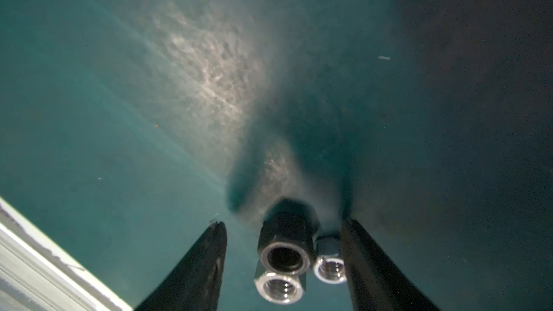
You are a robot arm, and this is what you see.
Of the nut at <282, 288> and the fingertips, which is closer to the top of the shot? the fingertips
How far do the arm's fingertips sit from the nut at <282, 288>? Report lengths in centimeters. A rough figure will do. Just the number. 3
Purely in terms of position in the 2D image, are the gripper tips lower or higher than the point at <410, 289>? higher
